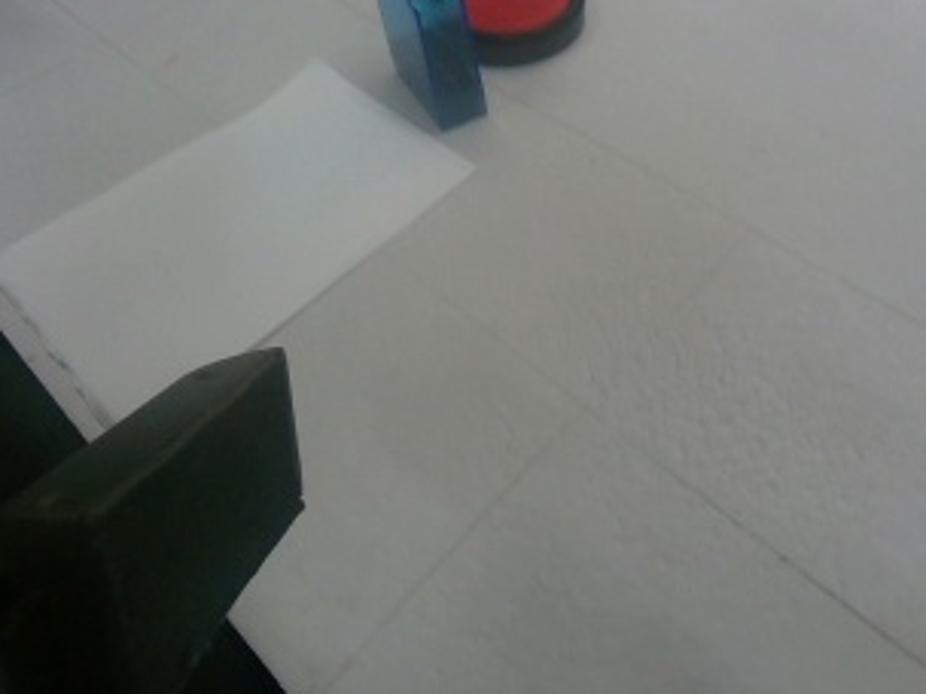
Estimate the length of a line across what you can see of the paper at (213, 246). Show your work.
Physical span ≈ 15.1 cm
Edge pixels: (50, 345), (410, 127)
Apparent span = √((410 - 50)² + (345 - 127)²) = 421 px
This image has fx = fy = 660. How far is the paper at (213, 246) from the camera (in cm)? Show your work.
Distance from the camera = focal length × physical span / apparent span = 660 × 15.1 / 421 = 23.7 cm
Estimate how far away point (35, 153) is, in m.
0.278
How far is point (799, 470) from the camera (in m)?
0.189
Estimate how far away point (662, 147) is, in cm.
26.2
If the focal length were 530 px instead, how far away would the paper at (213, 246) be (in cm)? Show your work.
Distance from the camera = focal length × physical span / apparent span = 530 × 15.1 / 421 = 19.0 cm
